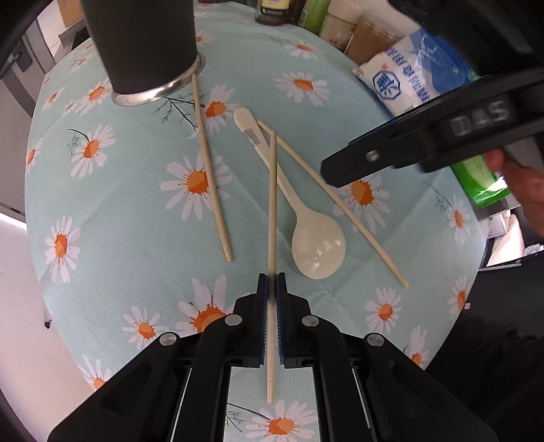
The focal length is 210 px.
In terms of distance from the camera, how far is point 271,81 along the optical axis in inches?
7.27

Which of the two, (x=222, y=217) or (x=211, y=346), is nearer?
(x=211, y=346)

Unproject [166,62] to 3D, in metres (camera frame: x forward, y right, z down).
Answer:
(0.135, -0.103, -0.159)

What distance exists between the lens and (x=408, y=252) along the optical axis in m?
0.163

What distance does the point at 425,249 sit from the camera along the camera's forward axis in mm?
168

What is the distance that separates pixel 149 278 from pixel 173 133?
122 millimetres

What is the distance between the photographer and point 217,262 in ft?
0.454

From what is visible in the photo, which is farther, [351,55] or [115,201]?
[351,55]

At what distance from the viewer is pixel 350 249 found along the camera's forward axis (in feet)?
0.508

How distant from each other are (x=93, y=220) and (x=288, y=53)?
290mm

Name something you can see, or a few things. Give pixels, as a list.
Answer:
- cup [143, 48]

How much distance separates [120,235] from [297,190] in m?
0.143

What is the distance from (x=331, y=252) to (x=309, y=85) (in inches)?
7.12

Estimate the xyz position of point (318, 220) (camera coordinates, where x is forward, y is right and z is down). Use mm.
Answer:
(143, 31, -5)

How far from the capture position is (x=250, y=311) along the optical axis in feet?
0.284

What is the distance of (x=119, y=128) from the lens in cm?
14.9

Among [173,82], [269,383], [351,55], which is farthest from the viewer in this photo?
[351,55]

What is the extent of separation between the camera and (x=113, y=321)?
0.114 metres
